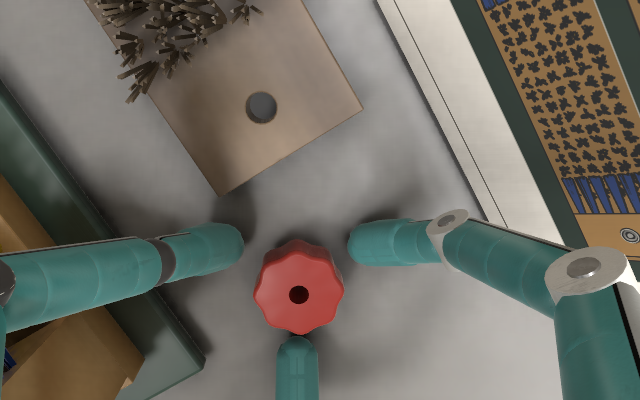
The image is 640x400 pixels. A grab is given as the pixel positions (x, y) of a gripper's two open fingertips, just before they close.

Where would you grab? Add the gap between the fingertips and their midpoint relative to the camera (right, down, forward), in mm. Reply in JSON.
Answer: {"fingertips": [[227, 276], [370, 275]], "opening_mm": 51, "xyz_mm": [-7, 27, 176]}

